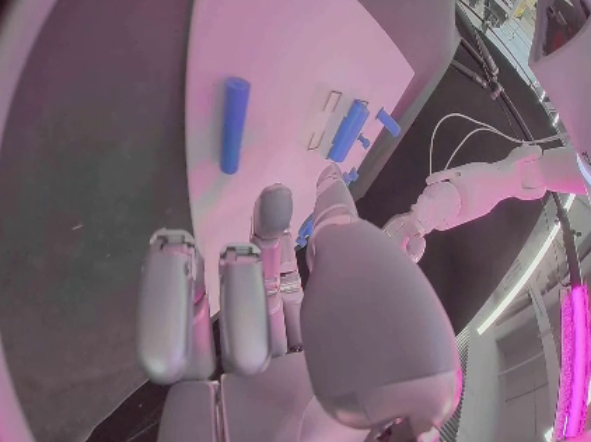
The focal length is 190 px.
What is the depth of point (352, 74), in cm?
16.7
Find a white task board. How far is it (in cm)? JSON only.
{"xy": [324, 56], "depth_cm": 12.6}
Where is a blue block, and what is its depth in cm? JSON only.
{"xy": [237, 91], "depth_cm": 8.3}
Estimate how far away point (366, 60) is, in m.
0.17
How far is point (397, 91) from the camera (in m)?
0.28
